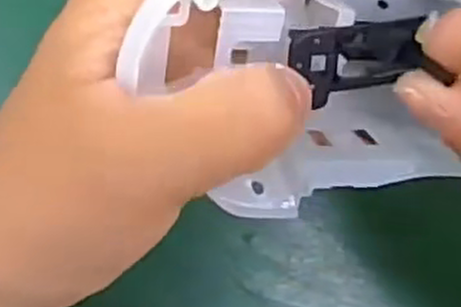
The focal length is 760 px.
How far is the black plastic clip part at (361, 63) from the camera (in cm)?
17.5
